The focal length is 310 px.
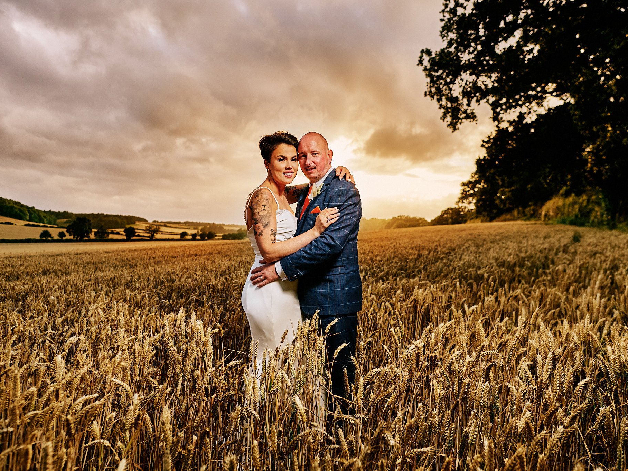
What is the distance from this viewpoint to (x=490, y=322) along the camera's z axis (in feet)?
10.9

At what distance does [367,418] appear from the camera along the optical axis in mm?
1386

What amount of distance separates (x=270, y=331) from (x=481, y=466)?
4.54 ft

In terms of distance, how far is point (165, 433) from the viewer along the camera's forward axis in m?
1.03

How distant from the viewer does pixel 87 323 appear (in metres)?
3.02

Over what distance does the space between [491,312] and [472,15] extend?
1369 cm

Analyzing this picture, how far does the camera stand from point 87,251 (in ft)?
37.0

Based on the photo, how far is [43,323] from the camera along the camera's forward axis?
262 centimetres

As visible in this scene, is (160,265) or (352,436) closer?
(352,436)

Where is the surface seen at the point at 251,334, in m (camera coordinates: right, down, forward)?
(-0.54, 0.85, 2.65)

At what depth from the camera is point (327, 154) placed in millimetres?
2369

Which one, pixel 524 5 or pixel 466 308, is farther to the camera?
pixel 524 5

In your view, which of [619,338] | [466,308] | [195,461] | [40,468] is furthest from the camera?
[466,308]

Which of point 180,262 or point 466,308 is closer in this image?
point 466,308

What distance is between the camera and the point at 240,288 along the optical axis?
4.64m

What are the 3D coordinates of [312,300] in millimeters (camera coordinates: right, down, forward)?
(-6, 468, 2234)

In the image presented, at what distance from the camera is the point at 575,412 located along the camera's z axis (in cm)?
122

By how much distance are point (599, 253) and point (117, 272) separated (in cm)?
1160

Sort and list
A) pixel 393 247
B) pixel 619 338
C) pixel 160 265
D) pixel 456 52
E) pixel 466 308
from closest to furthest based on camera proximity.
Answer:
1. pixel 619 338
2. pixel 466 308
3. pixel 160 265
4. pixel 393 247
5. pixel 456 52

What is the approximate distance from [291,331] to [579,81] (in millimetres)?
13230

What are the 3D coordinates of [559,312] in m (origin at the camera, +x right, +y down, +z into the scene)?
(3.11, 0.97, 3.92)

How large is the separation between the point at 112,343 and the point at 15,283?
4084 millimetres

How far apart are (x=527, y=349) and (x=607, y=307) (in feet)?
7.48
